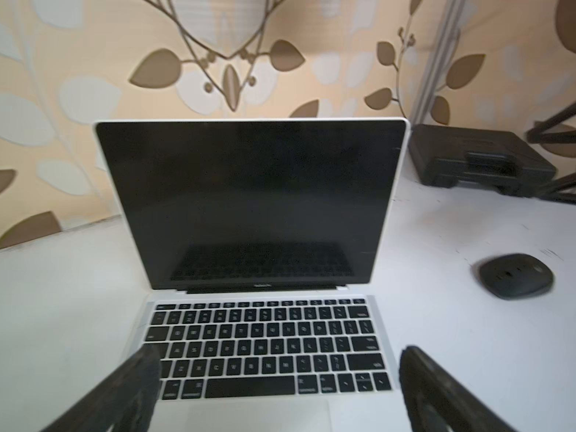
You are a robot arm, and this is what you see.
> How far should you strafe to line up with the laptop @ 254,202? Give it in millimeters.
left: 30mm
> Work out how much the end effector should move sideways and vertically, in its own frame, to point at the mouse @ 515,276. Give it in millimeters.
right: 323mm, down: 131mm
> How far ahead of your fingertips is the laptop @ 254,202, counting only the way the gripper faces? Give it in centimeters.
roughly 18.7cm
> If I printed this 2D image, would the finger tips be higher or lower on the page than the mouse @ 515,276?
lower
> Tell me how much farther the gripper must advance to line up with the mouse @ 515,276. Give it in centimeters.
roughly 20.6cm
